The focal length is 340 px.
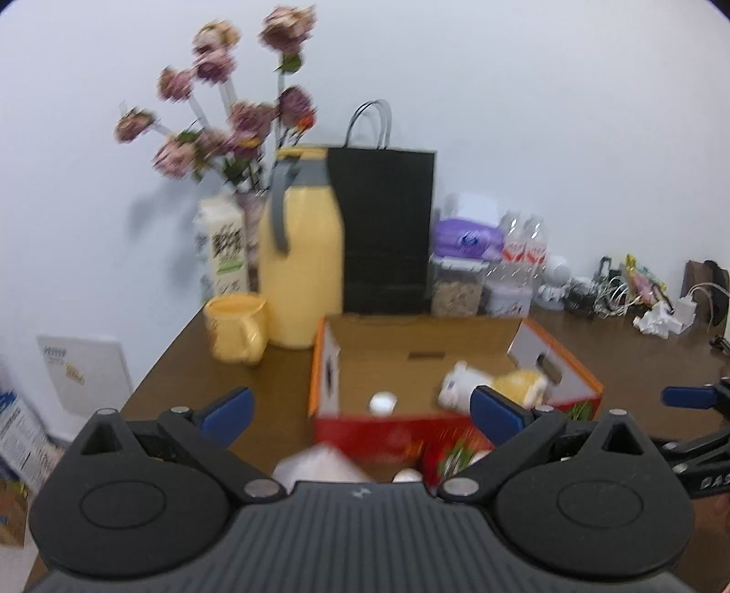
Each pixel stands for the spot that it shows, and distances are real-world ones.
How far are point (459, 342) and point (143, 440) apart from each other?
1.646 ft

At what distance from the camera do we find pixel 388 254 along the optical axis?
2.135 ft

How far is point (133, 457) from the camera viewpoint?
5.9 cm

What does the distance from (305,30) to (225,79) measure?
0.151m

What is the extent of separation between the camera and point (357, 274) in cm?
66.4

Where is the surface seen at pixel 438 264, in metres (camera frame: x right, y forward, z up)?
(0.144, 0.638, 0.077)

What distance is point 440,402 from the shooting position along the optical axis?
0.398 m

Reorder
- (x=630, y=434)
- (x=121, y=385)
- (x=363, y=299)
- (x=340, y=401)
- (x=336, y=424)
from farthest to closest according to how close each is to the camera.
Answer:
1. (x=121, y=385)
2. (x=363, y=299)
3. (x=340, y=401)
4. (x=336, y=424)
5. (x=630, y=434)

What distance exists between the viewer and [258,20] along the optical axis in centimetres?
54.0

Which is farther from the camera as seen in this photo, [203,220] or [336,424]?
[203,220]

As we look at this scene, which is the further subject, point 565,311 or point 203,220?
point 565,311

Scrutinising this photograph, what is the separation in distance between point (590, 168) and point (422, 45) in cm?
53.0

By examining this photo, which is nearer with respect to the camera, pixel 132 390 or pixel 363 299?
pixel 363 299

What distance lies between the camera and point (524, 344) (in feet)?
1.645

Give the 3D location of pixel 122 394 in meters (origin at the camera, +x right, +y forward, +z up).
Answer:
(-0.761, 0.856, -0.284)

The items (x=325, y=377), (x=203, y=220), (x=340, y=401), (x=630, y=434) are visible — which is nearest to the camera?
(x=630, y=434)

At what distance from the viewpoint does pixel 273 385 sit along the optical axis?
44.6 centimetres

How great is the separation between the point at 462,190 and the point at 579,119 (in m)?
0.408

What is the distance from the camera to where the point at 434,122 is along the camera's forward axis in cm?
66.0

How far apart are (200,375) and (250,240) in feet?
0.875

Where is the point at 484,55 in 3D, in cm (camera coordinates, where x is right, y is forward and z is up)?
(28.3, 59.8, 57.7)

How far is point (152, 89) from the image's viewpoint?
0.575 meters

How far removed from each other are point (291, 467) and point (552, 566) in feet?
0.880
